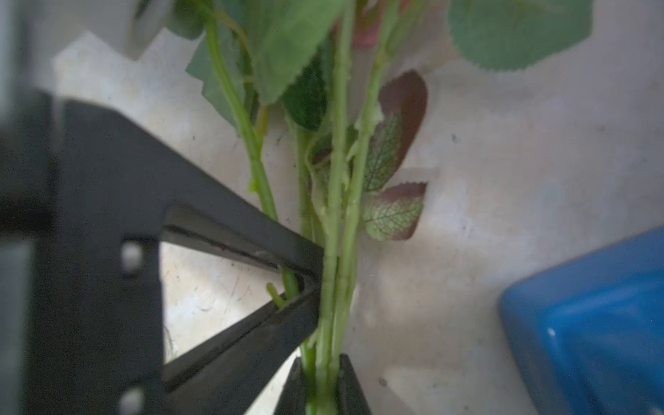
The surface at (530, 292) lies at roughly 68 millimetres from the camera.
The blue tray at (594, 322) lies at roughly 55 millimetres from the camera.
The surface at (511, 251) lies at roughly 79 millimetres from the camera.
The surface at (286, 406) lies at roughly 65 millimetres from the camera.
The surface at (390, 308) lies at roughly 88 millimetres from the camera.
The surface at (387, 380) lies at roughly 86 millimetres from the camera.
distance from the surface at (480, 191) to the surface at (530, 292) is roughly 31 millimetres
